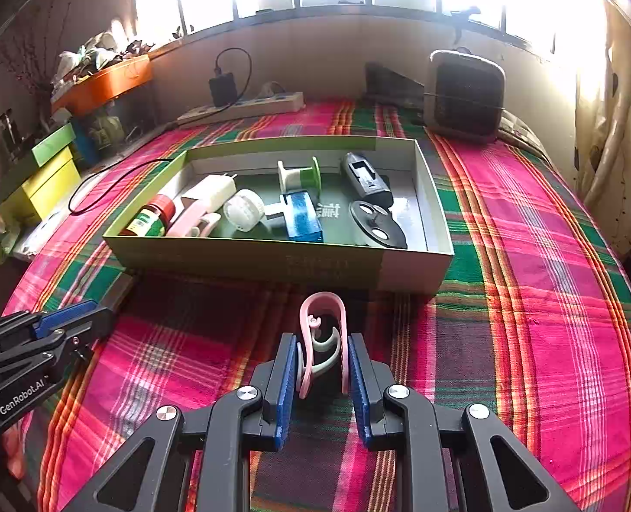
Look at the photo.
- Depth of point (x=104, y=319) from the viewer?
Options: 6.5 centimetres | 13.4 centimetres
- 13.4 centimetres
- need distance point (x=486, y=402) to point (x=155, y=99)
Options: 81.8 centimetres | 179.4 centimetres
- 81.8 centimetres
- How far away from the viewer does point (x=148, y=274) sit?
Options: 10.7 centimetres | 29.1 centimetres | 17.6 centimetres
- 17.6 centimetres
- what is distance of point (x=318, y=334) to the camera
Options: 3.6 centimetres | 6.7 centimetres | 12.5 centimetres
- 12.5 centimetres
